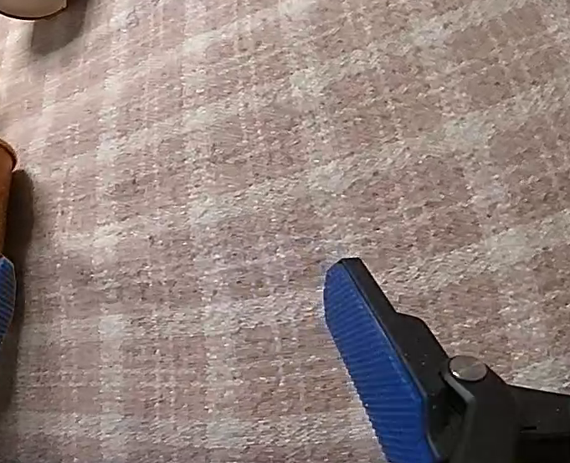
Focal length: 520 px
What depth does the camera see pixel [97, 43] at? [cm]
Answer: 24.2 cm
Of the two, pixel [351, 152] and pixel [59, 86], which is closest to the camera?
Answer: pixel [351, 152]
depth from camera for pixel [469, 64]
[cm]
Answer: 16.0 cm
